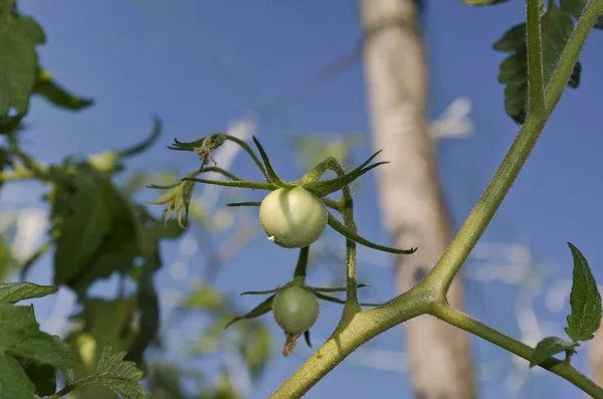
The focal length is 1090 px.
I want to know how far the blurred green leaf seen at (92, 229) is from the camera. around 13.8 inches
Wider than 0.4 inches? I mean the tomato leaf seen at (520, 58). yep
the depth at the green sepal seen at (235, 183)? around 8.1 inches
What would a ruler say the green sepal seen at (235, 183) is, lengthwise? around 0.7 inches
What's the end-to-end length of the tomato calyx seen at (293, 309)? around 1.3 inches
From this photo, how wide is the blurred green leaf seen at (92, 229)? around 1.1 inches
